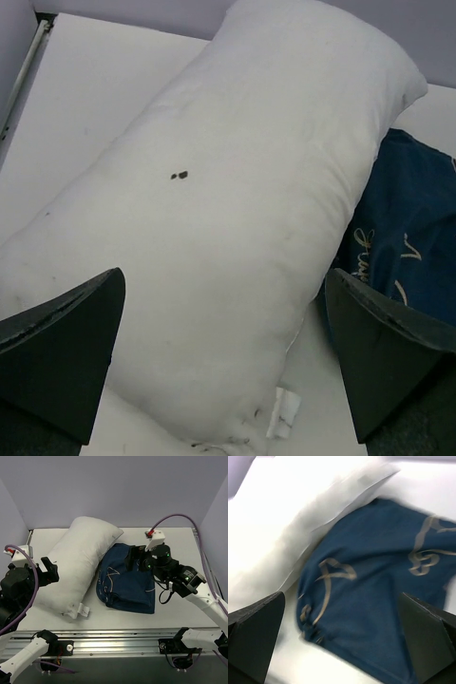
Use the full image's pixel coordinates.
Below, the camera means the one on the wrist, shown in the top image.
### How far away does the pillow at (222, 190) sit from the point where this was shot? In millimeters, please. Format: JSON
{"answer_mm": 357}

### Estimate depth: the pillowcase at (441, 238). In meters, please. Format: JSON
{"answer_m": 0.548}

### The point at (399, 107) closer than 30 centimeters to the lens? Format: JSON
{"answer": false}

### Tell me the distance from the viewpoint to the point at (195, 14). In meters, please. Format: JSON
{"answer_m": 0.649}

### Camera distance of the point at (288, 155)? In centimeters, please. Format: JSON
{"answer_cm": 37.8}

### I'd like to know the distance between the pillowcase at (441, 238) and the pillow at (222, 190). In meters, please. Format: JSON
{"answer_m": 0.381}

